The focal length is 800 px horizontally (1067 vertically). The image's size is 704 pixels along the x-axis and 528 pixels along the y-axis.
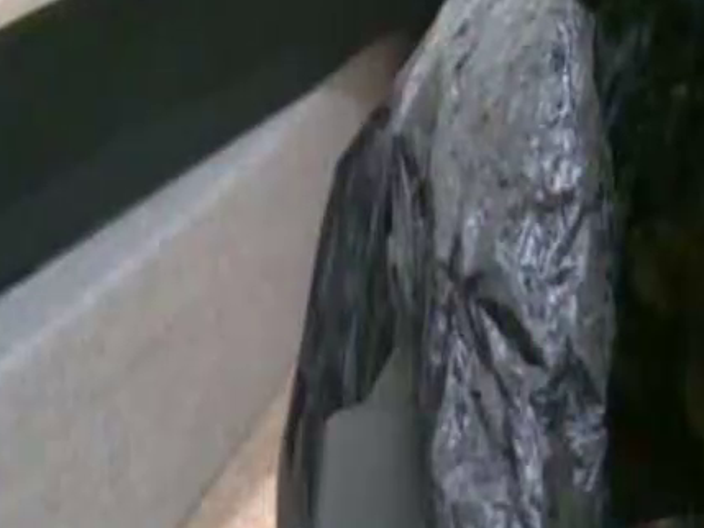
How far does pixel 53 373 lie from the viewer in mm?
448

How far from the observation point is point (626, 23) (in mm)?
135

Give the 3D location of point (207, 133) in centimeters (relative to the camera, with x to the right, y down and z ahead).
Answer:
(-10.1, -6.7, 57.8)

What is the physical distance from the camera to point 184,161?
0.56 m

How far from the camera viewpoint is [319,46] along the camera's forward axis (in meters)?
0.69

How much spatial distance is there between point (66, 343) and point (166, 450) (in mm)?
112

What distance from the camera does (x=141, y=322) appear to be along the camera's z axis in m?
0.51

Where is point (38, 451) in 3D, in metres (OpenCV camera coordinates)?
(-0.173, 0.078, 0.441)

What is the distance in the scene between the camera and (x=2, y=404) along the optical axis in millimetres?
418

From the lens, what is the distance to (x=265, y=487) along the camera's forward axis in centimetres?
61.3

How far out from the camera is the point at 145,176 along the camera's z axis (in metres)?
0.53

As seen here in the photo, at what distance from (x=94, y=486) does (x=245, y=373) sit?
0.555 ft

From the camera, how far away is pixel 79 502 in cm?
47.0

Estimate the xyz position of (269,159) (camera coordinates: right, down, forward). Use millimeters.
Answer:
(-65, -60, 646)

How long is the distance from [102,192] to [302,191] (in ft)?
0.76

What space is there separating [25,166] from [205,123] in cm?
15.9
